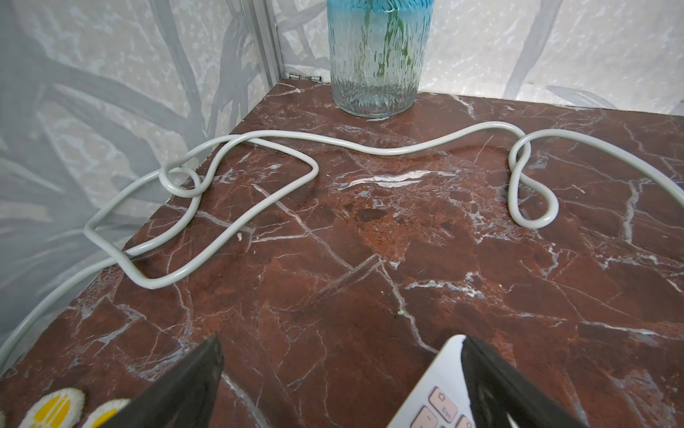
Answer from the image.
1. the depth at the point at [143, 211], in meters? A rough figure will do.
0.26 meters
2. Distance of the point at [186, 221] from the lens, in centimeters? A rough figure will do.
22 centimeters
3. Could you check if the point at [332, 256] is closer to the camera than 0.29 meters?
Yes
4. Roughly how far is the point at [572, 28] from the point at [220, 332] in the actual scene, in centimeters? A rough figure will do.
49 centimeters
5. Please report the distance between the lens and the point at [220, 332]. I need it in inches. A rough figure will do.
7 inches
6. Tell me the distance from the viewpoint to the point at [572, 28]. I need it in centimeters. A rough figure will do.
30 centimeters
